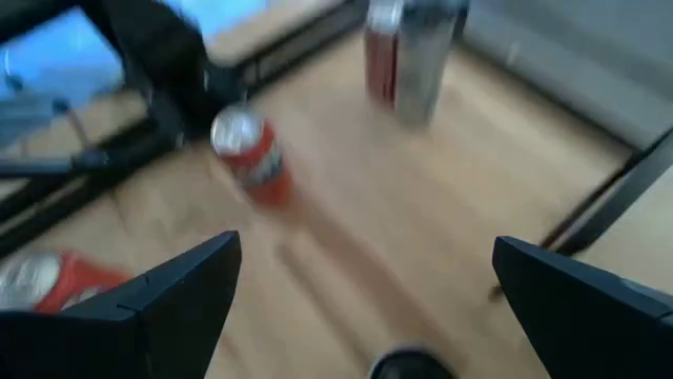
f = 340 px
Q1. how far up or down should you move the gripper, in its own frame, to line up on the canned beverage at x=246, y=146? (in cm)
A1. 2.2 cm down.

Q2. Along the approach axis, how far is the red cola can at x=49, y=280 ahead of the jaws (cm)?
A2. 14.2 cm.

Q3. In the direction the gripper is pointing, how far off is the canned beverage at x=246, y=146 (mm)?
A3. 227 mm.

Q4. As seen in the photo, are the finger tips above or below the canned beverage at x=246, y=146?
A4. Below.

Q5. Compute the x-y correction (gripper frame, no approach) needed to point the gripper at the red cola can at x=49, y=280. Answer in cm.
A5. 25.7 cm left / 11.6 cm down.

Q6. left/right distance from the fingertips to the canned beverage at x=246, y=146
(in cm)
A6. 10.5 cm left.

